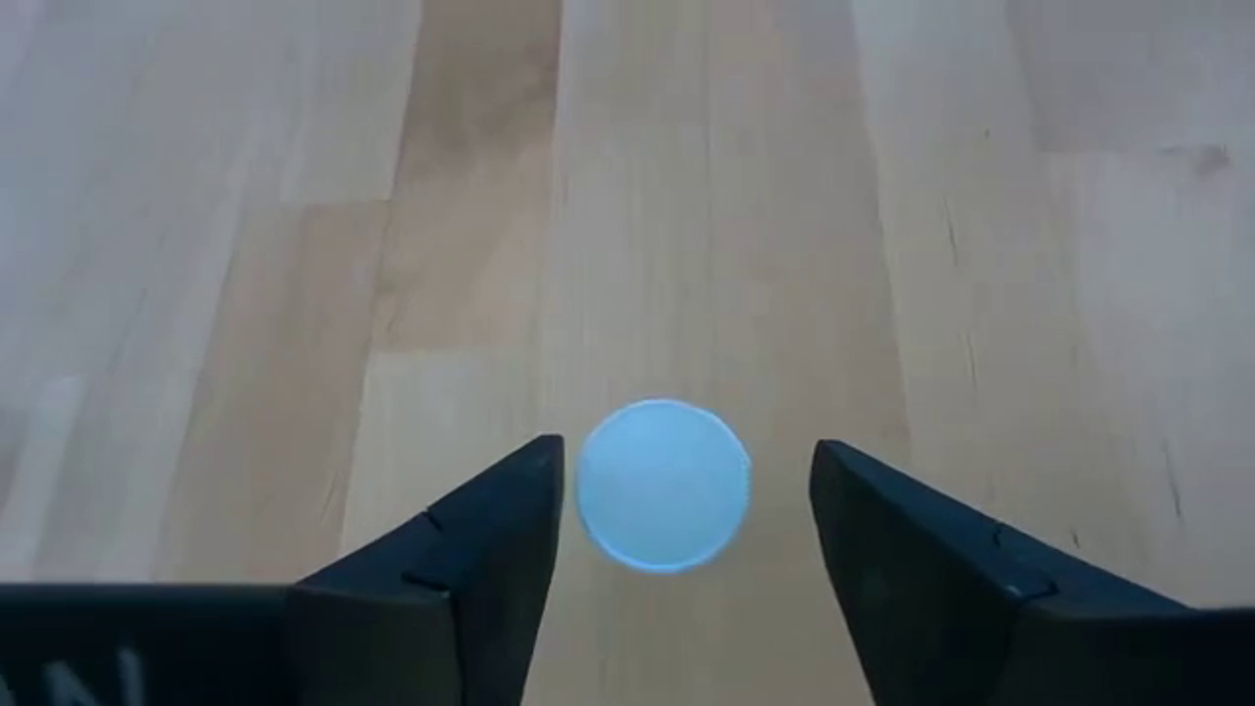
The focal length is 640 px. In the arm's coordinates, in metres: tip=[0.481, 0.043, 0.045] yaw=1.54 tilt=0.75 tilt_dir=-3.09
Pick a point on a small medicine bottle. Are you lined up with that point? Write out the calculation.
Small medicine bottle: pixel (663, 487)
Spot straight below the gripper: (691, 469)
Gap right in the picture ≈ -0.005 m
Gap up in the picture ≈ -0.006 m
Picture right, in the arm's axes = (cos(yaw), sin(yaw)) = (cos(1.54), sin(1.54)) = (0.031, 1.000)
Picture up, in the arm's axes = (-sin(yaw), cos(yaw)) = (-1.000, 0.031)
Move = gap right × picture right + gap up × picture up = -0.005 × (0.031, 1.000) + (-0.006) × (-1.000, 0.031) = (0.006, -0.005) m
Target = tip + move = (0.481, 0.043) + (0.006, -0.005) = (0.487, 0.038) m
Distance to move = √(0.006² + (-0.005)²) = 0.008 m
Lined up (within 0.02 m)? 0.008 < 0.02, so yes
